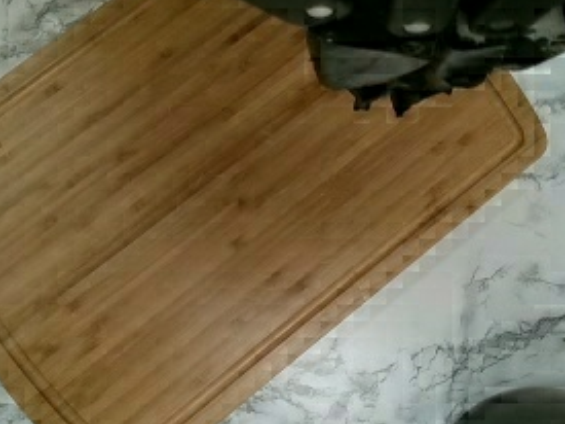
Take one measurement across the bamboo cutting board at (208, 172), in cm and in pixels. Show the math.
Real size ~ 29.4 cm
Endpoints: (82, 19), (333, 324)
Size in the image = sqrt((333 - 82)**2 + (324 - 19)**2) = 395 px
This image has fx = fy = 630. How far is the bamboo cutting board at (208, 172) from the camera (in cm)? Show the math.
Depth = focal length * real size / size in the image = 630 * 29.4 / 395 = 46.9 cm
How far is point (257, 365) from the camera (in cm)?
43.8
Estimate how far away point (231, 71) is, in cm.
47.2
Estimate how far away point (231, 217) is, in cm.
45.1
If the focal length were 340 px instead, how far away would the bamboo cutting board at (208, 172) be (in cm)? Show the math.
Depth = focal length * real size / size in the image = 340 * 29.4 / 395 = 25.3 cm
